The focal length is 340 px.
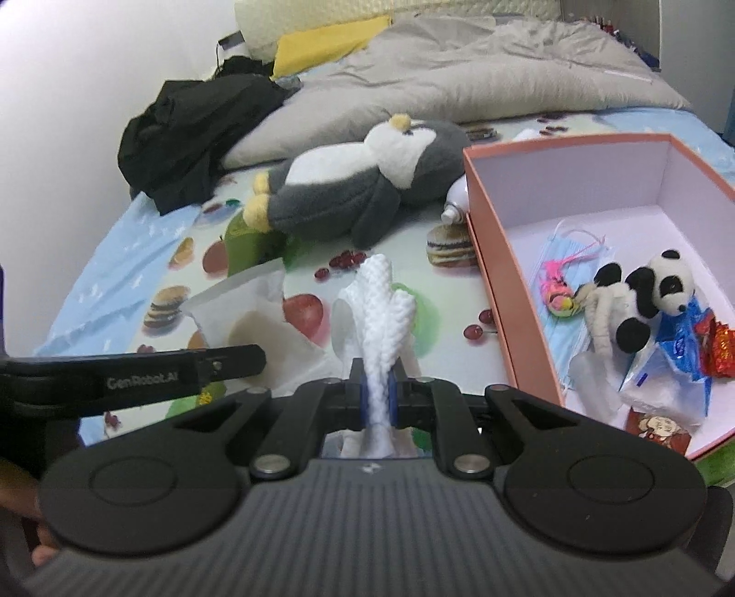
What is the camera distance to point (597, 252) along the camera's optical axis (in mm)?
340

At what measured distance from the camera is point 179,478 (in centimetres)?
4.6

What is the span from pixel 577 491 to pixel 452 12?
2.014 m

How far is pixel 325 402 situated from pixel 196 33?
2.423 meters

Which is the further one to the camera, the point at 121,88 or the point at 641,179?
the point at 121,88

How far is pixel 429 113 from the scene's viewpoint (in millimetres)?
596

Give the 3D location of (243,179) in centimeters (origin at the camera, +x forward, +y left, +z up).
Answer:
(69.5, 28.9, 23.0)

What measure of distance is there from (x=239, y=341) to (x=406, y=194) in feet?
1.019

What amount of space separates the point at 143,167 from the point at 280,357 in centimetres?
74.2

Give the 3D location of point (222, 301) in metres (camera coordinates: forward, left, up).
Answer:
(0.204, 0.097, -0.012)

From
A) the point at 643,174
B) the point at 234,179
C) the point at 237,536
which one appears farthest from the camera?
the point at 234,179

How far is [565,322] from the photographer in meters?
0.294

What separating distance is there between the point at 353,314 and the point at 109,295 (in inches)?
26.90

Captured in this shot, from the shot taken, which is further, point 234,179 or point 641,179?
point 234,179

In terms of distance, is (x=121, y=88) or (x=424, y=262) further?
(x=121, y=88)

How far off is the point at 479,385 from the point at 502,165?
0.782ft

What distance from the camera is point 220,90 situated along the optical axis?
74.8 cm

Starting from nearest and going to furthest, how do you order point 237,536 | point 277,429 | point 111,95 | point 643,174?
point 237,536
point 277,429
point 643,174
point 111,95

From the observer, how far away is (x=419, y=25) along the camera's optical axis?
0.896 meters

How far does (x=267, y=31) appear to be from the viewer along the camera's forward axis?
1.510 m

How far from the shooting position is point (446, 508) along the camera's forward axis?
45mm

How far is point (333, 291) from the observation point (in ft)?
1.377

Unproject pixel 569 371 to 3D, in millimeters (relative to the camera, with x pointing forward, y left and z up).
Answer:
(259, -174, -78)
